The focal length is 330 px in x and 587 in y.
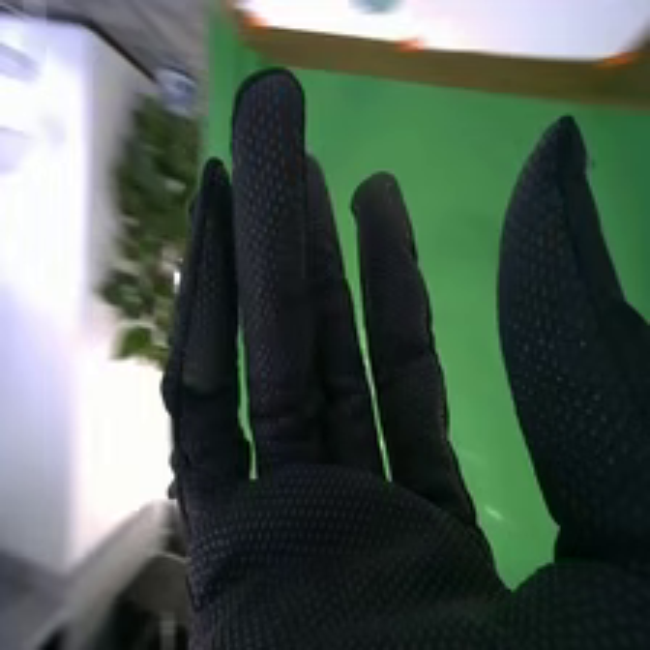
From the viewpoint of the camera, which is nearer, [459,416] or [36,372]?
[459,416]

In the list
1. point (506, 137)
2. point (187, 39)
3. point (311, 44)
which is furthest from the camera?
point (187, 39)

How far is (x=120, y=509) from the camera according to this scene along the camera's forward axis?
121.30 inches

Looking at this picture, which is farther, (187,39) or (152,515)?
(152,515)

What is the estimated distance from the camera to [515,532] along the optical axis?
3.731 feet

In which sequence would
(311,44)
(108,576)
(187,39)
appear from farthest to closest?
(108,576)
(187,39)
(311,44)

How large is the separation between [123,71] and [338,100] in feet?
7.975

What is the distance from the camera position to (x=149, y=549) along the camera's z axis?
11.621ft

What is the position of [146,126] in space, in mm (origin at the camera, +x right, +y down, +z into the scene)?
(-1518, -926, 2722)

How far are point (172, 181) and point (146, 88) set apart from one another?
0.600 metres

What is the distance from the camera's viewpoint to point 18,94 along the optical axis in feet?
7.259

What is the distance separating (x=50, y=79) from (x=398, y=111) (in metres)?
2.722

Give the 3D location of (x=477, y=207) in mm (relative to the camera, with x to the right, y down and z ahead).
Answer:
(503, -219, 1100)

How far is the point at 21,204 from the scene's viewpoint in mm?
2459

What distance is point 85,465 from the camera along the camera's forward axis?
2.656m

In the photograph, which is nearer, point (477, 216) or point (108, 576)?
point (477, 216)

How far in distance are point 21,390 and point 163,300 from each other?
1.073 metres

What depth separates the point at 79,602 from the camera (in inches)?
107.33

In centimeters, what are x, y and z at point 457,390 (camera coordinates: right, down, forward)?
(44.8, 13.2, 113.7)

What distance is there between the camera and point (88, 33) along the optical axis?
2.374 meters

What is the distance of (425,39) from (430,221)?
0.897m

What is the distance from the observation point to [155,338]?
2.866 meters

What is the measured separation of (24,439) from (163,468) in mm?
1322
